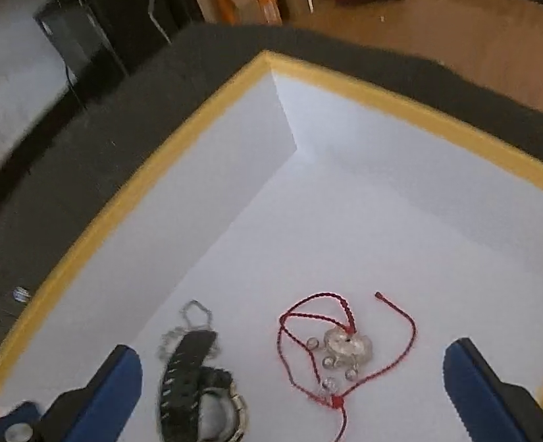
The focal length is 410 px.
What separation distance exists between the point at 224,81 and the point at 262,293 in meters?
0.257

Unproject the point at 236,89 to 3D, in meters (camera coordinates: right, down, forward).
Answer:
(-0.024, -0.087, 0.259)

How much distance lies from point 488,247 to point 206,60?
0.383m

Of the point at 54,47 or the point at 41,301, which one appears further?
the point at 54,47

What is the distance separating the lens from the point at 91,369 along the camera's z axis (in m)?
0.270

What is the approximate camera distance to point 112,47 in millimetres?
906

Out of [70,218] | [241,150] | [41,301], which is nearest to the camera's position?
[41,301]

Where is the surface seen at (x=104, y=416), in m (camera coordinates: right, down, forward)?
(-0.041, 0.046, 0.082)

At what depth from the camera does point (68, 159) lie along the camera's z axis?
1.456 ft

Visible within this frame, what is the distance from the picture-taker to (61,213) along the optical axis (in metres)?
0.402

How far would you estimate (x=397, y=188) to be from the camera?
0.286 meters

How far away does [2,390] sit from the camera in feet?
0.670

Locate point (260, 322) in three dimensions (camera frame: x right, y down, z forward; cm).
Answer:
(-0.8, 7.2, 28.4)

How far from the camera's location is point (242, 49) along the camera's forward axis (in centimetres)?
46.3

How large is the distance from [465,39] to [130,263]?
3.843 ft

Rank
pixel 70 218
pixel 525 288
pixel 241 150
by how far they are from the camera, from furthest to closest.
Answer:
1. pixel 70 218
2. pixel 241 150
3. pixel 525 288

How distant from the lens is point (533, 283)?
236 mm

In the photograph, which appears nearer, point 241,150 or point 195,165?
point 195,165

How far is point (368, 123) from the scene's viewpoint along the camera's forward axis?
0.826 feet

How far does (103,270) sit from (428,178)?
219 millimetres

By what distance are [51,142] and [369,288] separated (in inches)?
52.30

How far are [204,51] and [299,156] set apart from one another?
0.238 m

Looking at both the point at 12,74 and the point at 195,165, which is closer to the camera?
the point at 195,165
